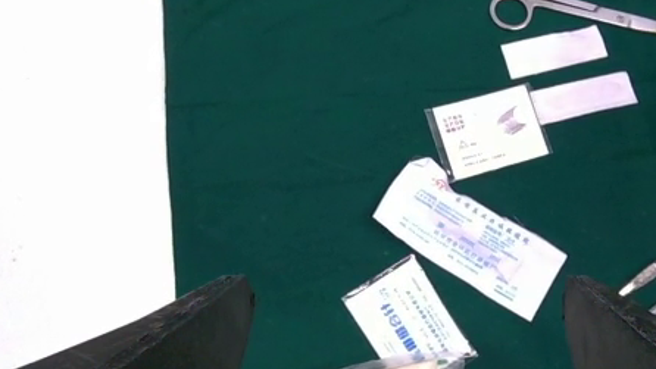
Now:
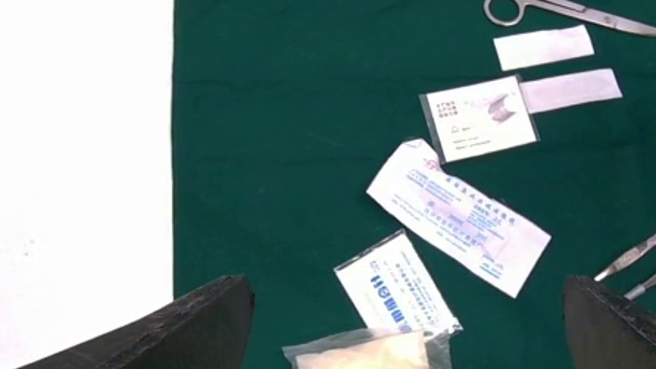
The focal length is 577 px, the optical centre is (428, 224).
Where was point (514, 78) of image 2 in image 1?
[523, 87]
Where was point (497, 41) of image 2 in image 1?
[505, 48]
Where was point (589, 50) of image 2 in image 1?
[602, 53]
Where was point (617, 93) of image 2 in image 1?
[632, 98]
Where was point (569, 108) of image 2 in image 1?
[583, 116]
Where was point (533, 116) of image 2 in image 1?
[544, 127]
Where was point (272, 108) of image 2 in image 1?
[271, 129]
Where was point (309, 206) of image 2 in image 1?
[313, 233]
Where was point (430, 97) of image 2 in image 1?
[436, 111]
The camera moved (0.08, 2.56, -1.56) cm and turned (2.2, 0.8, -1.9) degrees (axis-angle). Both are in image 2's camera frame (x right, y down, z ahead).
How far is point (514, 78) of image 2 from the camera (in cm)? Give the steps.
Same point in image 1: (523, 87)
Lens distortion: small
Without the rotation = (523, 87) rotated by (-2.2, -0.8, 1.9) degrees = (518, 114)
Disparity in y = 114 − 78 = 36 px
Pixels from centre = 114 − 224 = -110 px
Depth = (focal length × move down − pixels from centre × move ahead) / disparity = (577 × 2.56 − (-110) × (-1.56)) / 36 = (1477.12 − 171.6) / 36 = 1305.52 / 36 = 36.3 cm
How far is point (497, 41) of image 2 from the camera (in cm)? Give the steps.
Same point in image 1: (505, 48)
Lens distortion: small
Without the rotation = (505, 48) rotated by (-2.2, -0.8, 1.9) degrees = (501, 75)
Disparity in y = 75 − 41 = 34 px
Pixels from centre = 75 − 224 = -149 px
Depth = (focal length × move down − pixels from centre × move ahead) / disparity = (577 × 2.56 − (-149) × (-1.56)) / 34 = (1477.12 − 232.44) / 34 = 1244.68 / 34 = 36.6 cm
